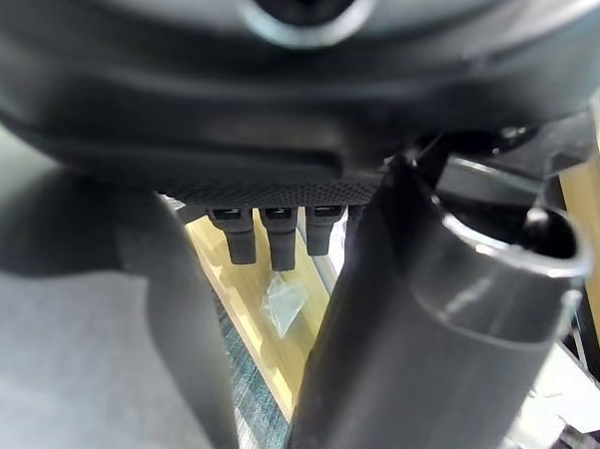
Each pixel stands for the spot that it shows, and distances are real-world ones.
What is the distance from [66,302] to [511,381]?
0.293ft

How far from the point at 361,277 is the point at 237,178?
0.036 m

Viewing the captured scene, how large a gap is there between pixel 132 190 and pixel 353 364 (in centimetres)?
6.8

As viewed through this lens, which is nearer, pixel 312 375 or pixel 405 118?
pixel 405 118

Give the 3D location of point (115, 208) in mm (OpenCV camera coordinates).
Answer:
(-44, -4, 75)

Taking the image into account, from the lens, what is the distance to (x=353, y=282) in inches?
2.77

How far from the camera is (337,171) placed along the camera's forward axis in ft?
0.219

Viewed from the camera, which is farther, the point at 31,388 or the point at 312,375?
the point at 312,375

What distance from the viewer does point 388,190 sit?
0.205ft

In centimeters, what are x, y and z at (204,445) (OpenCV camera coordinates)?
(-2.0, 4.6, 6.3)

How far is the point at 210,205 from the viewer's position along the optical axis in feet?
0.295

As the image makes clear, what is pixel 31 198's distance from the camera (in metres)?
0.071

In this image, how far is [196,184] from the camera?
0.075m

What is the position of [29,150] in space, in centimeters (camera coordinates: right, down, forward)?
(-6.8, -1.9, 8.0)

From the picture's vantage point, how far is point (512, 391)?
60 millimetres

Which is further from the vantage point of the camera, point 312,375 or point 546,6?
point 312,375

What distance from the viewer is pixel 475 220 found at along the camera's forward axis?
0.060 meters

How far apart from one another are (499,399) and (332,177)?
5.8 centimetres

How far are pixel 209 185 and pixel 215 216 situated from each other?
5.2 cm

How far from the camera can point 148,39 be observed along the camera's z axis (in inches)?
1.84

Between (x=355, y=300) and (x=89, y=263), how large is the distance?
0.058 meters
